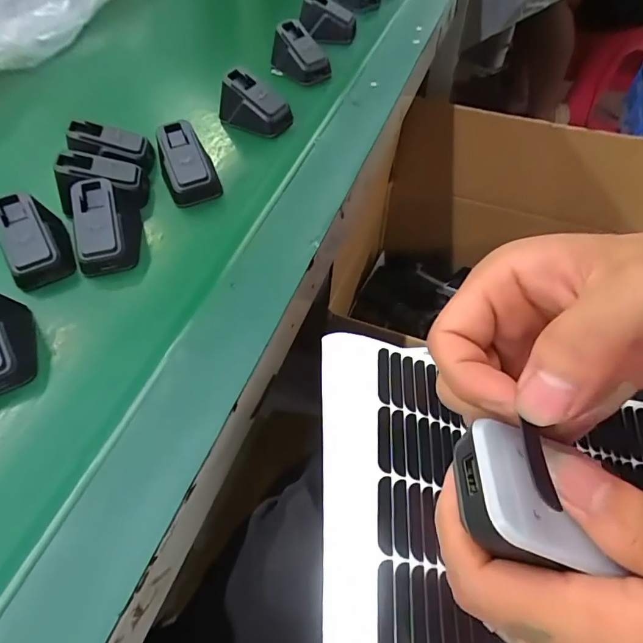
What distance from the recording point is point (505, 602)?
13.0 cm

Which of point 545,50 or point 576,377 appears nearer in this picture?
point 576,377

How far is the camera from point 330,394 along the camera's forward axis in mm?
253

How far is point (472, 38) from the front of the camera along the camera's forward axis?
0.793 metres

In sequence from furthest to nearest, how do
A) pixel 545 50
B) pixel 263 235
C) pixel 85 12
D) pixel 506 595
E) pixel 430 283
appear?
pixel 545 50 > pixel 430 283 > pixel 85 12 > pixel 263 235 > pixel 506 595

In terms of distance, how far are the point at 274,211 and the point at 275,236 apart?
0.027 metres

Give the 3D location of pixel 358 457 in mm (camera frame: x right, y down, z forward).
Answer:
(20, 73, 234)

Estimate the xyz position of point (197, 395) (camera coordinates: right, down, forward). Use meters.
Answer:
(-0.076, 0.045, 0.266)

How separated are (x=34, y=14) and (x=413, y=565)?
0.753m

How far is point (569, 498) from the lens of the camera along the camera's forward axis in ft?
0.450

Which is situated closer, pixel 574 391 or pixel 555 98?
pixel 574 391

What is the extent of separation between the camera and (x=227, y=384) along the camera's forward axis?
0.269 meters

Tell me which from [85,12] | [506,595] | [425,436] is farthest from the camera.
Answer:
[85,12]

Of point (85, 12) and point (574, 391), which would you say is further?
point (85, 12)

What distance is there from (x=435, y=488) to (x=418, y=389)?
59 millimetres

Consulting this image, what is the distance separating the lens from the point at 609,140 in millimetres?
652

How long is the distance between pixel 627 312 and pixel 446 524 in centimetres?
9.2

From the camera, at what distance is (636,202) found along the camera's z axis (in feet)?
2.379

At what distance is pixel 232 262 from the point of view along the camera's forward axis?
327mm

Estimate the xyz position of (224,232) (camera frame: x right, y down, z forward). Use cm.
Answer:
(-8.1, -7.4, 35.9)

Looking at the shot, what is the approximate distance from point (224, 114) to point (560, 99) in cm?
139.3

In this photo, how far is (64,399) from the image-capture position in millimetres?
281
